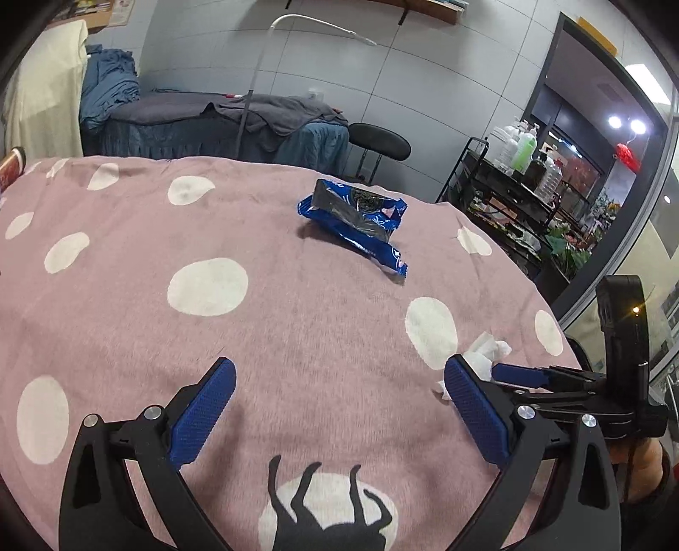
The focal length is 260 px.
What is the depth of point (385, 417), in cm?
14.7
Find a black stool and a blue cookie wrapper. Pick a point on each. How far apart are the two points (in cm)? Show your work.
Black stool: pixel (380, 140), depth ≈ 108.9 cm
Blue cookie wrapper: pixel (364, 217), depth ≈ 23.8 cm
Gap in the image plane ≈ 64.2 cm
Depth gap = 108.9 − 23.8 = 85.1 cm
Total distance = √(gap in the image plane² + depth gap²) = √(64.2² + 85.1²) = 106.6 cm
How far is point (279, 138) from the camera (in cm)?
70.2
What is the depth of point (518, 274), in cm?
32.4
